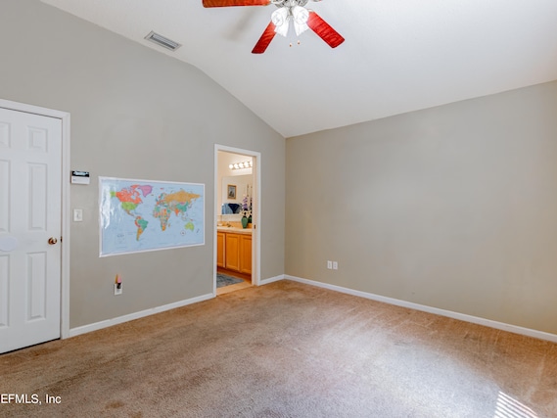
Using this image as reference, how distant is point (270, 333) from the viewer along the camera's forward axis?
9.60 ft

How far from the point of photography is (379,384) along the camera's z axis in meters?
2.14

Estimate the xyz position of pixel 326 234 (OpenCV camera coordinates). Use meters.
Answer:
(0.74, 0.40, 4.55)

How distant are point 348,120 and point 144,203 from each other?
2.97 metres

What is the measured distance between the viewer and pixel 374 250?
4058 mm

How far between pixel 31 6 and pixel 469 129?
4502 millimetres

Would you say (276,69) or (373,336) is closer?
(373,336)

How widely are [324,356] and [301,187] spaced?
9.42 ft

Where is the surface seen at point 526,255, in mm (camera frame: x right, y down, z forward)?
(2489, 474, 3021)

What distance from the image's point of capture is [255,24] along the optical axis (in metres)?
2.82

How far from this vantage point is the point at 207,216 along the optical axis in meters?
3.89

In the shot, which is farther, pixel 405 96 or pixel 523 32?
pixel 405 96

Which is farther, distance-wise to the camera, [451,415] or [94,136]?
[94,136]

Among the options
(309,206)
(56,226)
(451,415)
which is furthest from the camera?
(309,206)

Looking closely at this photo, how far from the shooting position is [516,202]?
10.1ft

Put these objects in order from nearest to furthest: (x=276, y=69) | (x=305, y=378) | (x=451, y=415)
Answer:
(x=451, y=415), (x=305, y=378), (x=276, y=69)

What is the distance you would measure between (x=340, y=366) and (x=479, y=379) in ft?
3.31

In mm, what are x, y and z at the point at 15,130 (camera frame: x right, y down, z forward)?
(-2282, -678, 2400)

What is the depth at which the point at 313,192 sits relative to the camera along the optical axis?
15.4ft

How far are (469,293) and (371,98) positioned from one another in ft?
8.33

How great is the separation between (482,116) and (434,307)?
7.40 feet

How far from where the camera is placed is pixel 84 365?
87.9 inches

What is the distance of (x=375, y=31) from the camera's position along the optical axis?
8.89 ft
